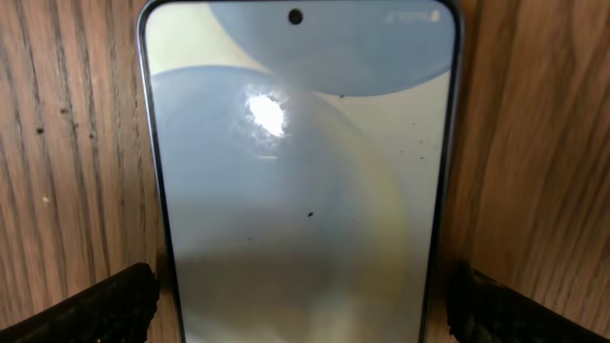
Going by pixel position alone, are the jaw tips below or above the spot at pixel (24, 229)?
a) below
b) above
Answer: a) below
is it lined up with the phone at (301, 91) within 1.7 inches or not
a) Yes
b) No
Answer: b) No
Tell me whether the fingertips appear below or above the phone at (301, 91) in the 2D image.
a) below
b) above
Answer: a) below
